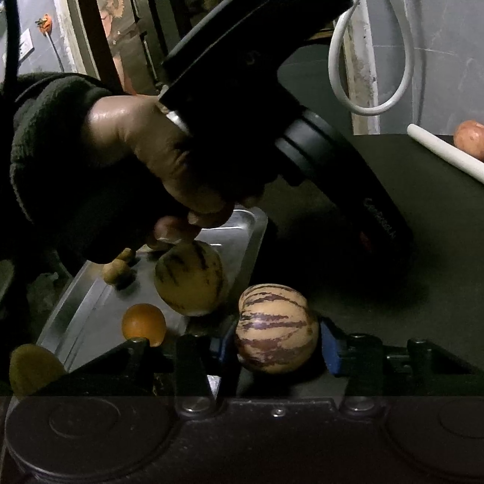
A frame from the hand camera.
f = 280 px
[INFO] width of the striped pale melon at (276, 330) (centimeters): 3.8
